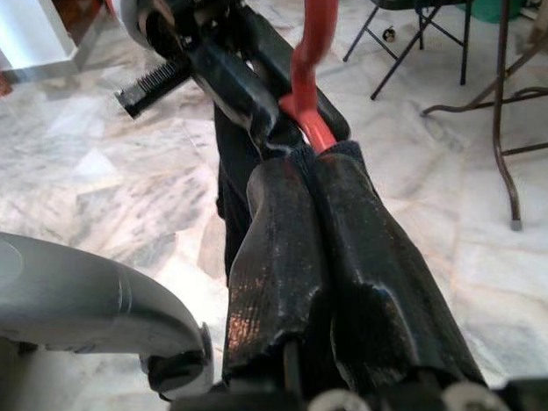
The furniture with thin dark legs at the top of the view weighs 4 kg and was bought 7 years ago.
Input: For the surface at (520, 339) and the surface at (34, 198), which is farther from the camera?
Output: The surface at (34, 198).
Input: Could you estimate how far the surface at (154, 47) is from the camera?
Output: ~168 mm.
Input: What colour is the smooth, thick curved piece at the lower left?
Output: Grey
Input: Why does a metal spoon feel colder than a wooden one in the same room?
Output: Metal conducts heat away from your hand faster than wood does.
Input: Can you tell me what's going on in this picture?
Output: Black padded gripper fingers reach toward a curved red object above a shiny marble-like floor, with thin metal furniture legs in the background.
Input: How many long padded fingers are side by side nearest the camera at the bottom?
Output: Two
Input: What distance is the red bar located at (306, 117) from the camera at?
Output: ~104 mm.
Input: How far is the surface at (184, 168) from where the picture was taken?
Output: ~1357 mm.
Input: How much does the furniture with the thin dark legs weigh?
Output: 4 kg
